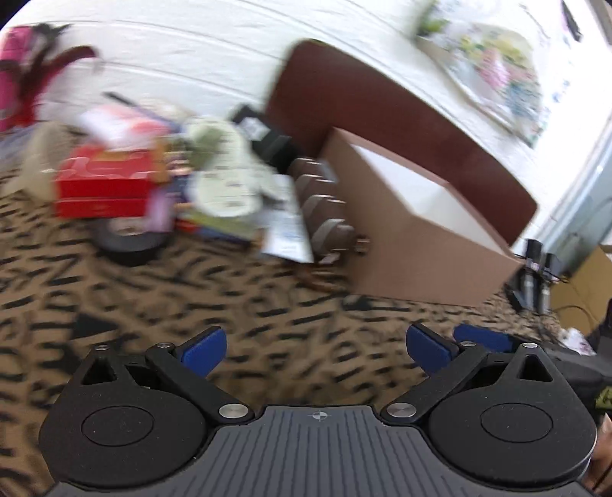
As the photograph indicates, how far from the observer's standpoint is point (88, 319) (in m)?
0.16

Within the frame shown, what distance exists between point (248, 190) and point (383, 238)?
14.6cm

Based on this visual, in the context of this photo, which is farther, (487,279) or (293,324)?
(487,279)

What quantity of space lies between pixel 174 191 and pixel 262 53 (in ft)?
0.95

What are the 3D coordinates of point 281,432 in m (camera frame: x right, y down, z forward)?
(-0.008, 0.037, 0.053)

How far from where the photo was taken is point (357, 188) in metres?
0.36

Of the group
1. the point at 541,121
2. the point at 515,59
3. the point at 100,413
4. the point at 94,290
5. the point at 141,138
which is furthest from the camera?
the point at 541,121

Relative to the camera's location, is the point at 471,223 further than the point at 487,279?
Yes

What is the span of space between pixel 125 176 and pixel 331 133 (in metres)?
0.35

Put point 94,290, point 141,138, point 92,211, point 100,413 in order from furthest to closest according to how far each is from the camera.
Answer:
point 141,138
point 92,211
point 94,290
point 100,413

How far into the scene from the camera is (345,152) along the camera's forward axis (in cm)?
39.7

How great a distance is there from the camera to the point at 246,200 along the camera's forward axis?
0.776 ft

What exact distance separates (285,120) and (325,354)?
1.213 feet

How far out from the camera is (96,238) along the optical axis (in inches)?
7.56

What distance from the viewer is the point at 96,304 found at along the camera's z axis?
6.59 inches

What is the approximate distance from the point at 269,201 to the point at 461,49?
0.43 m

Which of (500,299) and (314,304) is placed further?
(500,299)

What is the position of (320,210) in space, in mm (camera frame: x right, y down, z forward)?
(4, -54, 306)

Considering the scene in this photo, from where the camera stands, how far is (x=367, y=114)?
448mm

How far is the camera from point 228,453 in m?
0.05

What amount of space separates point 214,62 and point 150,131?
0.20 m

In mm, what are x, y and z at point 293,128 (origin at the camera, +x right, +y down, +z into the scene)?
(-40, -220, 441)

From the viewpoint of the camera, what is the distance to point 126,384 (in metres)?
0.06
